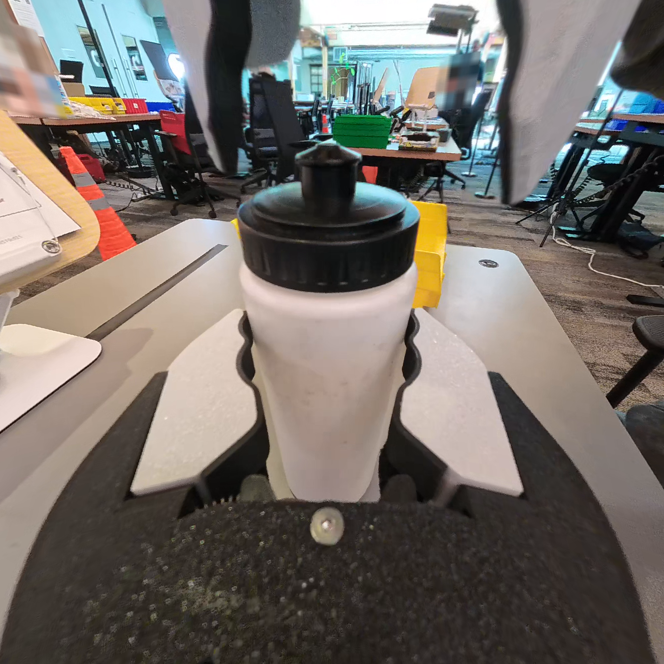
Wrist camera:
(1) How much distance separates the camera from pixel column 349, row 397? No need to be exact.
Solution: About 5 in.
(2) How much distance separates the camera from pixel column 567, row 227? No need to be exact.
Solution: About 102 in.
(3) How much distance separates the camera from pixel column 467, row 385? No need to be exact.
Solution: About 3 in.
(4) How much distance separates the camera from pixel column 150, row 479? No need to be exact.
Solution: About 2 in.
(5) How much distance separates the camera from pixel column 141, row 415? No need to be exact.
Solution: About 3 in.
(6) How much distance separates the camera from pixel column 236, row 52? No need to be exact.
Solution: About 3 in.
